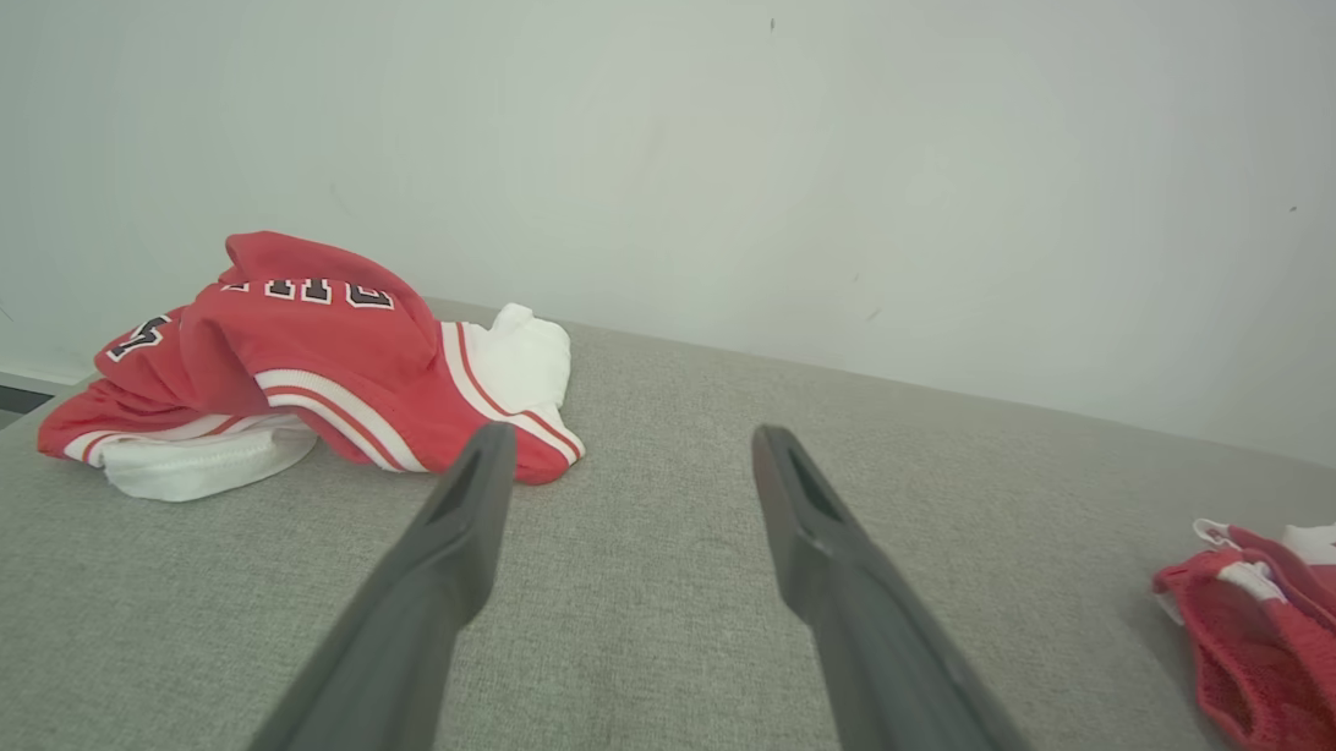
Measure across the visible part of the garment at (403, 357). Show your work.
Actual span ≈ 24.1 cm
Edges: (100, 372), (568, 349)
Apparent span = √((568 − 100)² + (372 − 349)²) = 469 px
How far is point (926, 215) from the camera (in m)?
0.588
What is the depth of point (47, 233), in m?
0.655
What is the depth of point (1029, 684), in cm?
23.2
